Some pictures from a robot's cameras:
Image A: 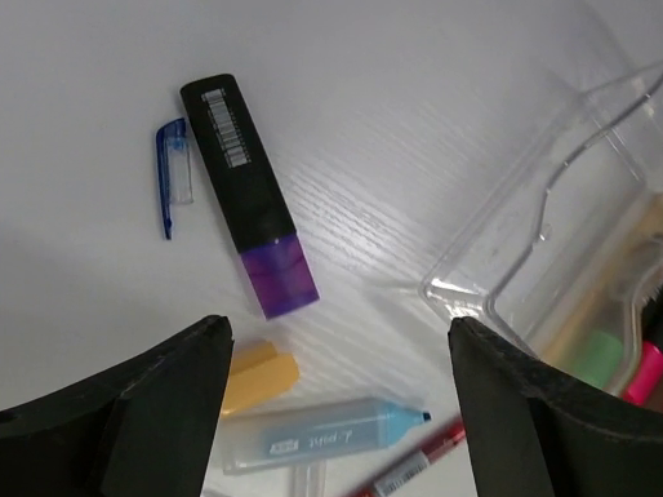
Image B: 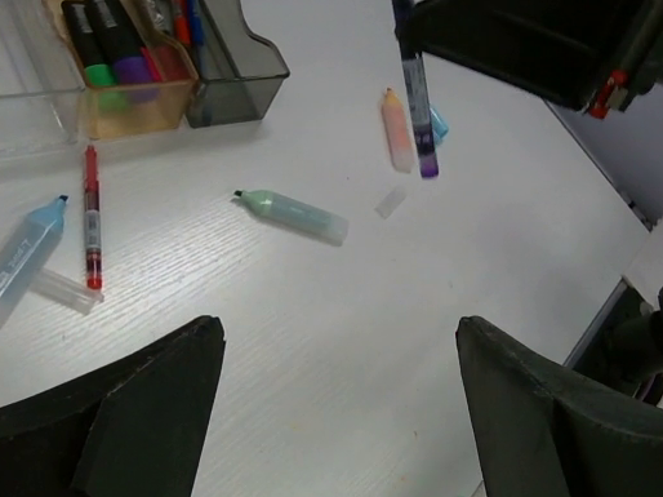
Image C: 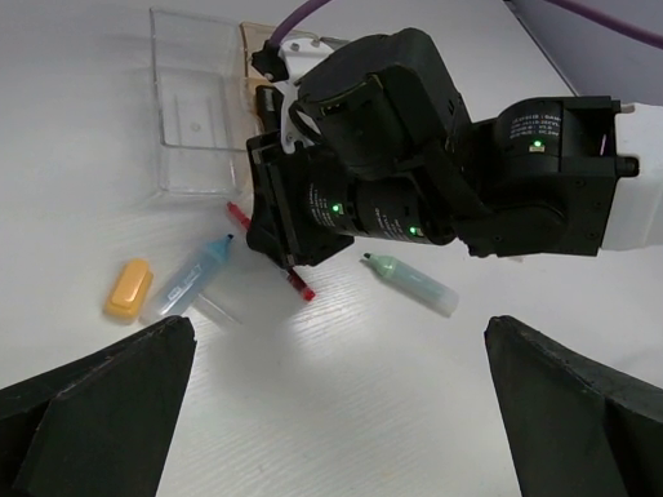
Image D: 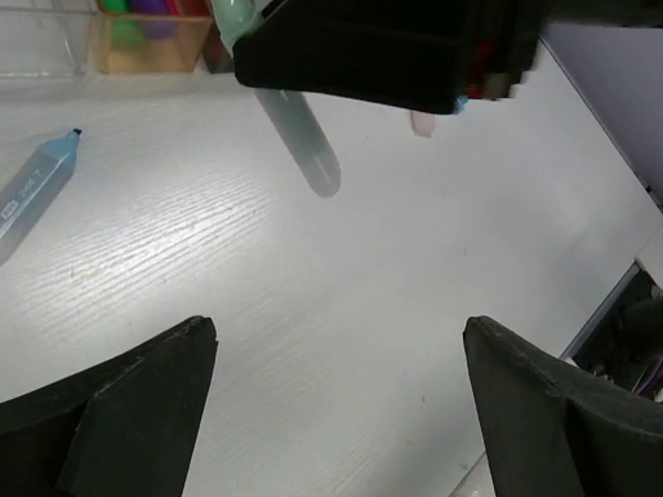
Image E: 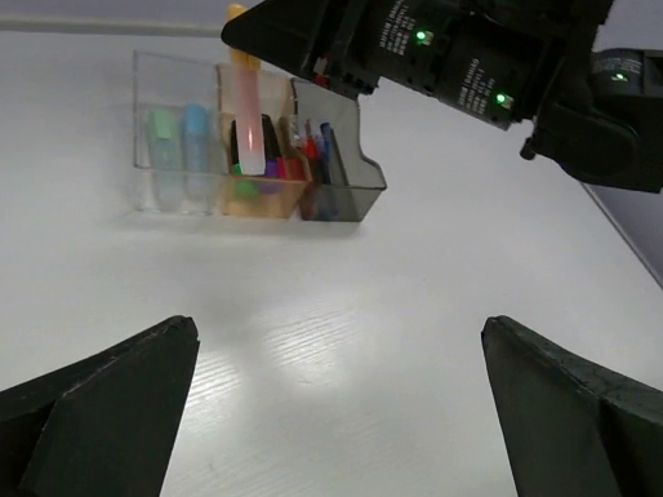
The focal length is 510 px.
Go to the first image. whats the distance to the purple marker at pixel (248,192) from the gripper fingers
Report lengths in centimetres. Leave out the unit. 8.8
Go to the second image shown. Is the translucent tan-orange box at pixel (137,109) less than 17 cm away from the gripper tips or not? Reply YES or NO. NO.
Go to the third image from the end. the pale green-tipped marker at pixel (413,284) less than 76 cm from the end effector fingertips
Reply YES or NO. YES.
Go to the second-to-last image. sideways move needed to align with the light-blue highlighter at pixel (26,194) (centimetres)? left by 19.8
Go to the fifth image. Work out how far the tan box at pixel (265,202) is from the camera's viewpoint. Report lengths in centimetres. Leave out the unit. 50.0
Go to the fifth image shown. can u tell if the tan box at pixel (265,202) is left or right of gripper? left
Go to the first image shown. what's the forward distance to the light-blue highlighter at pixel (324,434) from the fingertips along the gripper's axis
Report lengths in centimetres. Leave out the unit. 0.5
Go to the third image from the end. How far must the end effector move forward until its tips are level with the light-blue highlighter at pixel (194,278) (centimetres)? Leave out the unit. 16.5
